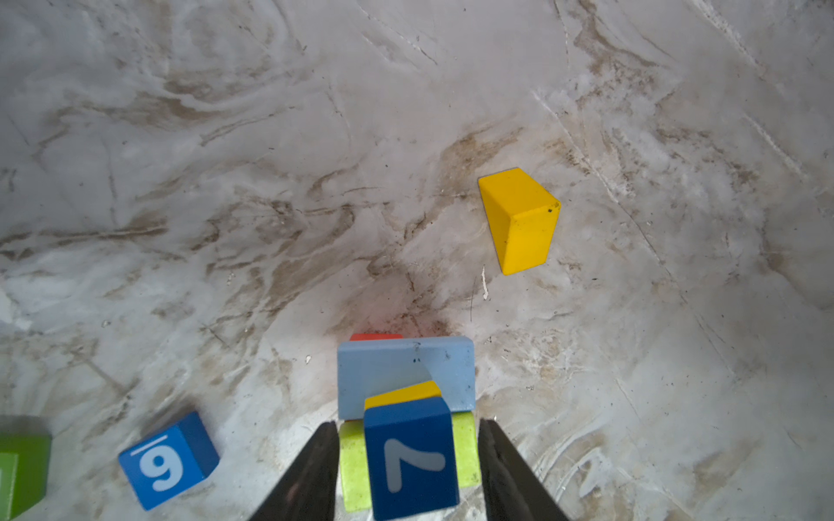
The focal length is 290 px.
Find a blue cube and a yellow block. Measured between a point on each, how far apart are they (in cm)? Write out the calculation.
Blue cube: at (166, 463), depth ≈ 14.3 cm
Yellow block: at (522, 210), depth ≈ 15.5 cm
Difference across the image ≈ 21.3 cm
Depth difference = 15.5 − 14.3 = 1.2 cm
Distance = √(difference across the image² + depth difference²) = √(21.3² + 1.2²) = 21.3 cm
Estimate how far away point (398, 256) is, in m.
0.173
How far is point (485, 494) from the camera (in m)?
0.086
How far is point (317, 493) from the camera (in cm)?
7.4
